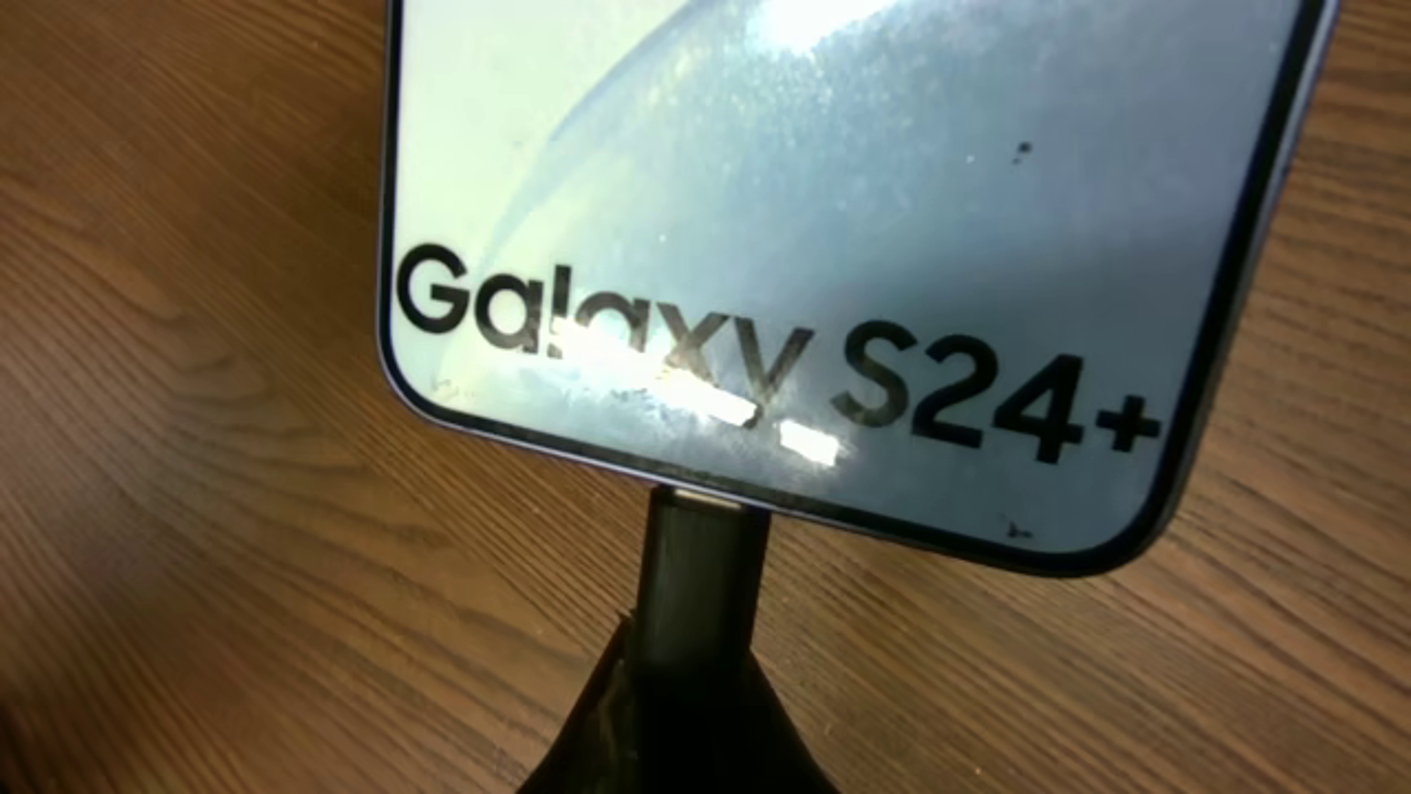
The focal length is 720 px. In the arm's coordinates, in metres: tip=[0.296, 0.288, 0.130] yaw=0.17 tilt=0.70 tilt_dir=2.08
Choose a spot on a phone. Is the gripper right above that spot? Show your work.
Phone: at (838, 199)
Going straight down, the gripper lands at: (816, 600)
Gap right in the picture ≈ 0.023 m
Gap up in the picture ≈ 0.041 m
Picture right, in the arm's axes = (cos(yaw), sin(yaw)) = (cos(0.17), sin(0.17)) = (0.986, 0.169)
Picture up, in the arm's axes = (-sin(yaw), cos(yaw)) = (-0.169, 0.986)
Move = gap right × picture right + gap up × picture up = 0.023 × (0.986, 0.169) + 0.041 × (-0.169, 0.986) = (0.016, 0.044) m
Target = tip + move = (0.296, 0.288) + (0.016, 0.044) = (0.312, 0.332) m
Length of the move = √(0.016² + 0.044²) = 0.047 m
Lined up (within 0.02 m)? 0.047 ≥ 0.02, so no
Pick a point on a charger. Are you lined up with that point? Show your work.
Charger: at (706, 561)
Going straight down, the gripper lands at: (816, 600)
Gap right in the picture ≈ 0.008 m, ignoring height (the point only appears left of the landing spot because of the viewpoint)
Gap up in the picture ≈ 0.013 m
Picture right, in the arm's axes = (cos(yaw), sin(yaw)) = (cos(0.17), sin(0.17)) = (0.986, 0.169)
Picture up, in the arm's axes = (-sin(yaw), cos(yaw)) = (-0.169, 0.986)
Move = gap right × picture right + gap up × picture up = 0.008 × (0.986, 0.169) + 0.013 × (-0.169, 0.986) = (0.006, 0.014) m
Target = tip + move = (0.296, 0.288) + (0.006, 0.014) = (0.302, 0.302) m
Length of the move = √(0.006² + 0.014²) = 0.015 m
Lined up (within 0.02 m)? 0.015 < 0.02, so yes
